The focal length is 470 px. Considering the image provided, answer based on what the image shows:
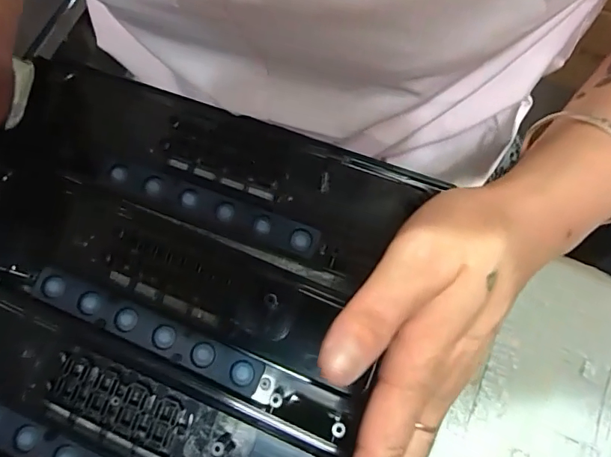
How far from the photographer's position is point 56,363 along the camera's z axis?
0.755 ft

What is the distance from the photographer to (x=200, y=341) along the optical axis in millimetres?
234

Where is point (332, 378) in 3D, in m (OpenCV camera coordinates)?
(0.008, 0.049, 0.154)

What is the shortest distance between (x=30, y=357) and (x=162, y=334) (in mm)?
69

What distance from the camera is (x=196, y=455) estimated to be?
0.219m

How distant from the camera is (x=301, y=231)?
25.0 cm

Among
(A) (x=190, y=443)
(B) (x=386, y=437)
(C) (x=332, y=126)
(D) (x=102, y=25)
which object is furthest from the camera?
(D) (x=102, y=25)

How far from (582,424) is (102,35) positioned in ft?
1.182

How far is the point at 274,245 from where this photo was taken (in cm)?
25.2

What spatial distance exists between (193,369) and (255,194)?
3.88 inches

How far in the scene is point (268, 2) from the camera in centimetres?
13.9

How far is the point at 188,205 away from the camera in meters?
0.254

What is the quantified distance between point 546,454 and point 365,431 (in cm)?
11.1

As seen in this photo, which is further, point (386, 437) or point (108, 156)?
point (108, 156)

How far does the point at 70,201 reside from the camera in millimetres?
257

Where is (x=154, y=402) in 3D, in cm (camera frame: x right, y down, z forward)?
(-7.4, 8.4, 22.2)

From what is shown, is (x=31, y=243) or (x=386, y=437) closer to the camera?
(x=386, y=437)

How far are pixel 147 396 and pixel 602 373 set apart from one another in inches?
8.82

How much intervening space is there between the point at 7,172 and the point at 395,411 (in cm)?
24.0

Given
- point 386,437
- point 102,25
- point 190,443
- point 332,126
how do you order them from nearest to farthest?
1. point 386,437
2. point 190,443
3. point 332,126
4. point 102,25

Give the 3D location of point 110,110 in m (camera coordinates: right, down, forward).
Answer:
(-0.116, -0.070, 0.269)

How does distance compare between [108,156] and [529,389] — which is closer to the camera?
[529,389]

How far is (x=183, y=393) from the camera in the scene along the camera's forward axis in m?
0.225
